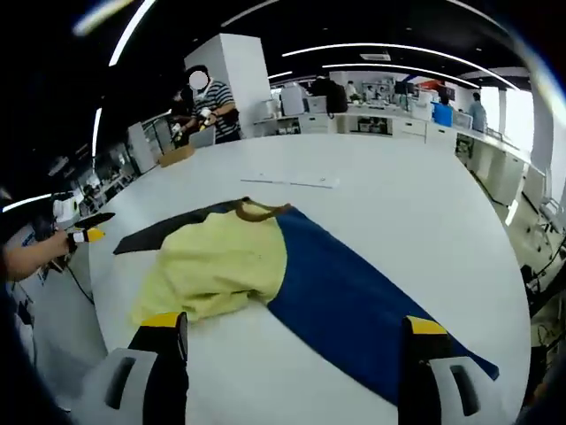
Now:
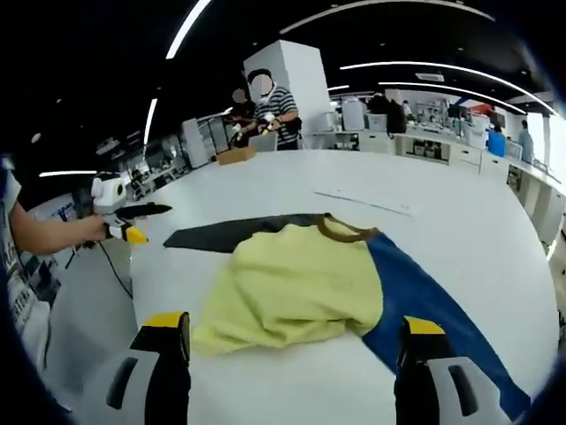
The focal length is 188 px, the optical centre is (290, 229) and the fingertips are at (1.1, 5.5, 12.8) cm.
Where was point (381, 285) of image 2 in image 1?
[287, 256]
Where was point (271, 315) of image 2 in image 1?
[184, 293]
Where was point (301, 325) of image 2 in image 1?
[208, 298]
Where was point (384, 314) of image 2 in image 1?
[286, 282]
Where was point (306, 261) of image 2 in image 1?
[220, 243]
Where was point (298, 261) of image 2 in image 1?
[213, 244]
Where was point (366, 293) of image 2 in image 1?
[271, 265]
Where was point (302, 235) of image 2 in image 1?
[222, 220]
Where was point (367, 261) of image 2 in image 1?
[276, 236]
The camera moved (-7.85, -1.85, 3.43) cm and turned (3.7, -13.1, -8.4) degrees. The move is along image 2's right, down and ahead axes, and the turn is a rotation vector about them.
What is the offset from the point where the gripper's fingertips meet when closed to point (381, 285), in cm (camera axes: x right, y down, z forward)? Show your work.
Match in image 1: (287, 256)
Lens distortion: too large to triangulate
Depth by eye: about 23.7 cm
Right of the camera: about 13.0 cm
Down from the camera: about 8.0 cm
Offset = (right, down, depth) - fingertips = (13.0, 8.0, 23.7) - (1.1, 5.5, 12.8) = (11.9, 2.5, 10.9) cm
Between the fingers? no
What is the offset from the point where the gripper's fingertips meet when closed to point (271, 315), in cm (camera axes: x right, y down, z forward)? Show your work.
Match in image 1: (184, 293)
Lens distortion: too large to triangulate
Depth by eye: about 19.8 cm
Right of the camera: about -2.2 cm
Down from the camera: about 9.8 cm
Offset = (right, down, depth) - fingertips = (-2.2, 9.8, 19.8) - (1.1, 5.5, 12.8) = (-3.3, 4.3, 7.0) cm
Between the fingers? no
